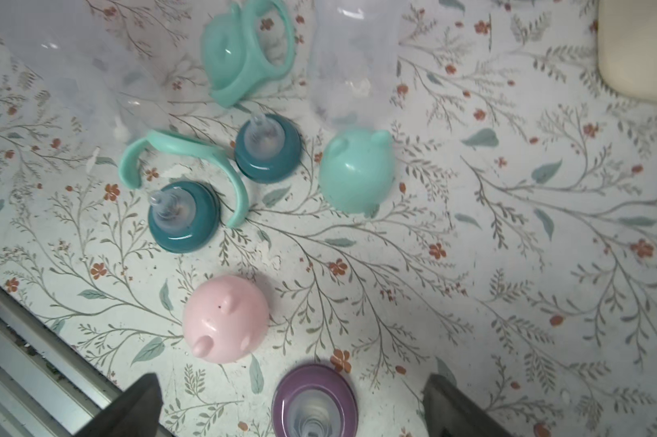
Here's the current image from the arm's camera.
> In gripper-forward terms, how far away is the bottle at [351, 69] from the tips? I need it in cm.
17.1 cm.
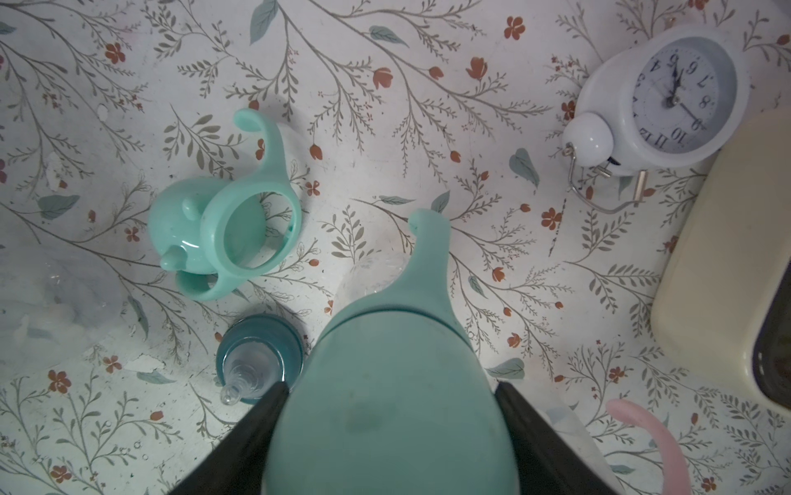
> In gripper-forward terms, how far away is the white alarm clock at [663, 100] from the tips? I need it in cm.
14.5 cm.
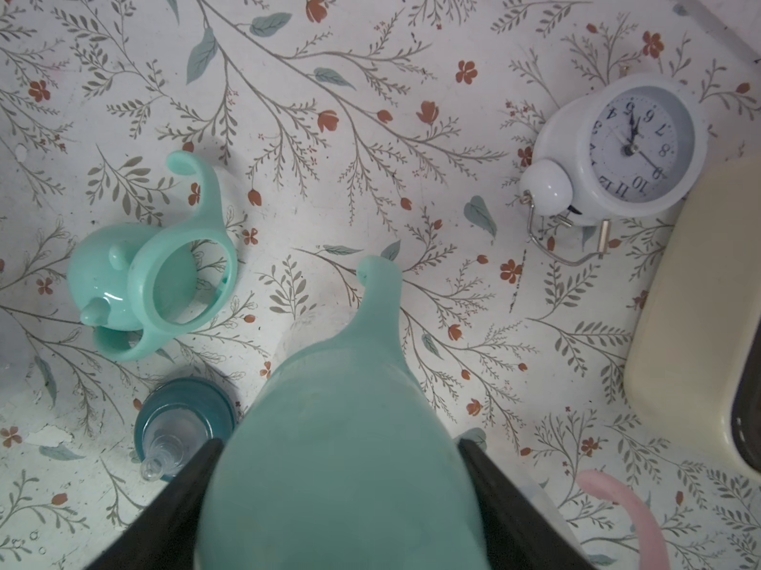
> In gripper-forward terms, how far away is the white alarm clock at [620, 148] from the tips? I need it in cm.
15.7 cm.
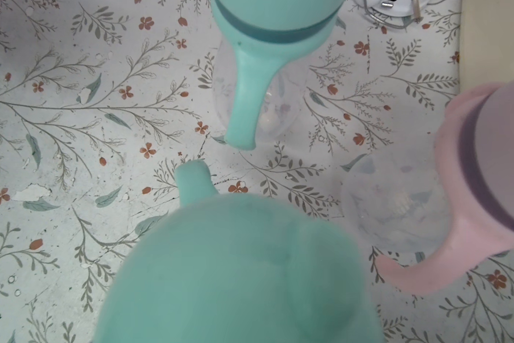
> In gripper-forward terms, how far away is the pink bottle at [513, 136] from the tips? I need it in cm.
3.1 cm.
